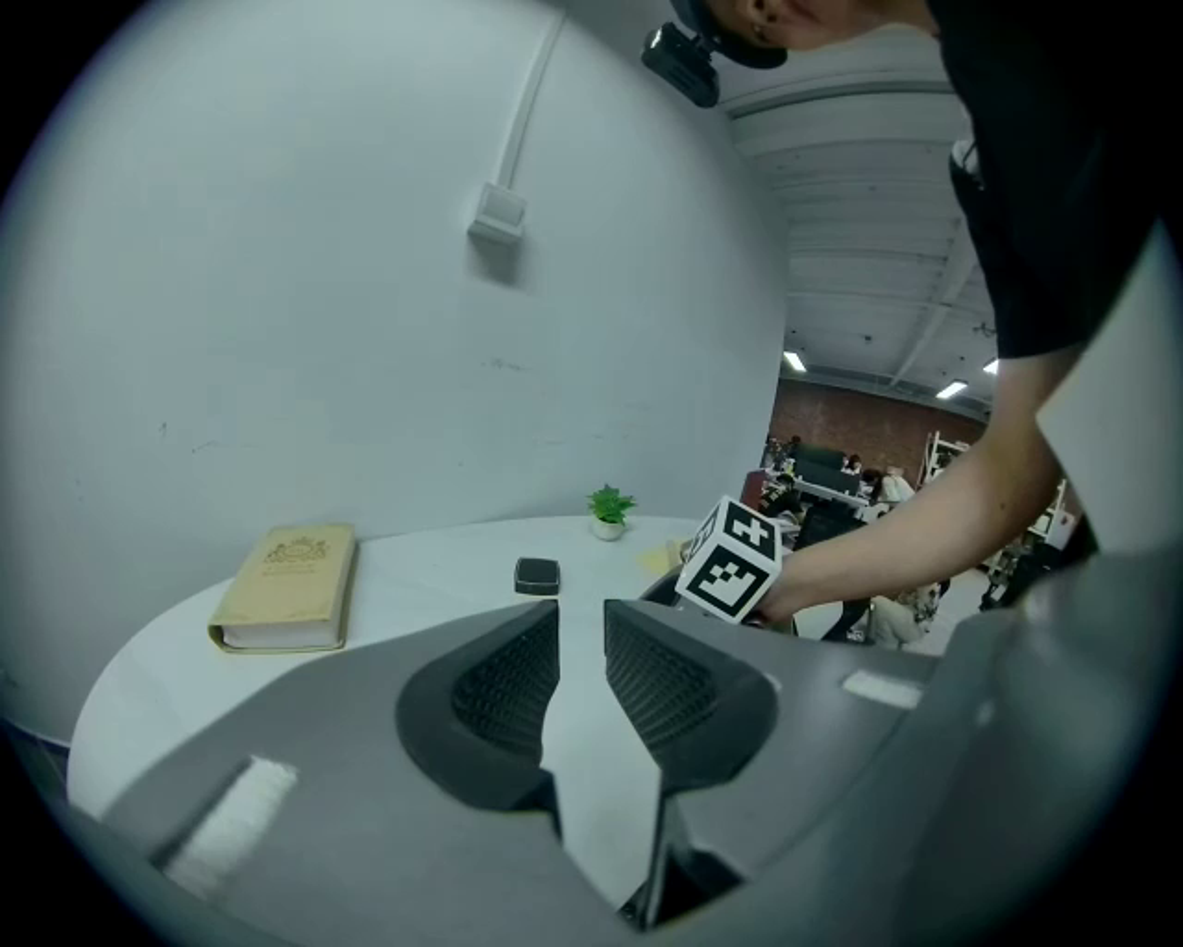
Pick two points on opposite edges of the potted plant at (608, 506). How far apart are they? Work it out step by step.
Real span ≈ 10.2 cm
Opposite edges: (597, 535), (616, 489)
Apparent span = sqrt((616 - 597)^2 + (535 - 489)^2) = 50 px
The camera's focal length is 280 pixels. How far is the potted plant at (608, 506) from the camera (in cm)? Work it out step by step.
Depth = focal length * real span / apparent span = 280 * 10.2 / 50 = 57.1 cm
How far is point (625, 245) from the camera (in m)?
0.585
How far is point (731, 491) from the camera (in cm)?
150.7
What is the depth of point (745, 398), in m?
1.331
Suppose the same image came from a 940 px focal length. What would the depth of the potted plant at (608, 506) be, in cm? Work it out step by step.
Depth = focal length * real span / apparent span = 940 * 10.2 / 50 = 191.8 cm
